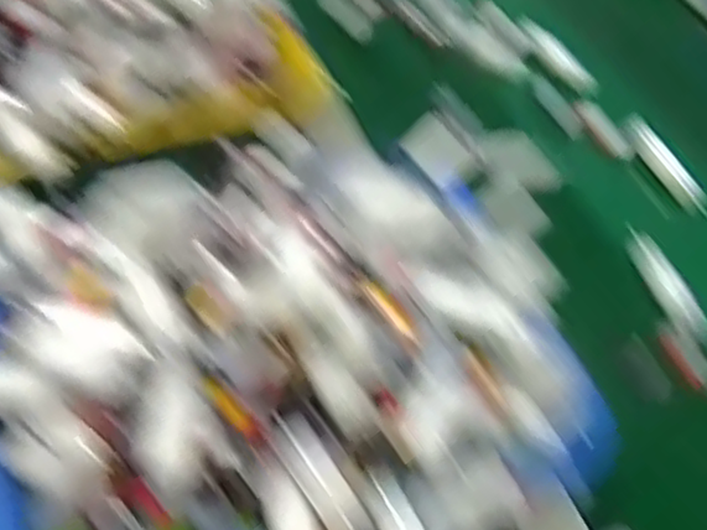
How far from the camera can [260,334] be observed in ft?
1.349

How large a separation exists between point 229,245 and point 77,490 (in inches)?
5.57

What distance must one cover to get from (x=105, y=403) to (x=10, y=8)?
35.2 centimetres

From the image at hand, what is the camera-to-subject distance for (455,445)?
0.396 m

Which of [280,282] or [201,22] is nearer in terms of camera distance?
[280,282]

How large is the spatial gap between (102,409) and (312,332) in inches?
4.25

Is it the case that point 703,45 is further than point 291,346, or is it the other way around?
point 703,45

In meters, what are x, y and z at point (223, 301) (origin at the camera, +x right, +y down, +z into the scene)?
(-0.067, 0.019, 0.408)

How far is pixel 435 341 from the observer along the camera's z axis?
42.3 cm

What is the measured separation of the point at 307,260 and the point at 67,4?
30.4 centimetres

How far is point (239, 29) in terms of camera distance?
65.0cm

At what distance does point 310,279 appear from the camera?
40.8 cm

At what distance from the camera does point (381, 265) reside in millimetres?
427

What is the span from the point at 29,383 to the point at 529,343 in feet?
0.842

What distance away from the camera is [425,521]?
1.245 feet

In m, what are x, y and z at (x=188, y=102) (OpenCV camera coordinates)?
(-0.125, -0.124, 0.601)

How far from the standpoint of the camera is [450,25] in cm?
74.9

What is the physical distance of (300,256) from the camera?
41.2 centimetres

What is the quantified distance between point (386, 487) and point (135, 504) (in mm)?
123

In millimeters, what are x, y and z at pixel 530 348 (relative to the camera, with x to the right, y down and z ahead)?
(97, 46, 427)

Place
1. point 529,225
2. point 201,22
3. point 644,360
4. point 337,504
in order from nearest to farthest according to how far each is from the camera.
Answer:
1. point 337,504
2. point 644,360
3. point 529,225
4. point 201,22

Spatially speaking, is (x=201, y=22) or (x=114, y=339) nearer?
(x=114, y=339)

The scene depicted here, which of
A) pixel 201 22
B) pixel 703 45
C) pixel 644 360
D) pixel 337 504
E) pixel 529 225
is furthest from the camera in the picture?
pixel 703 45
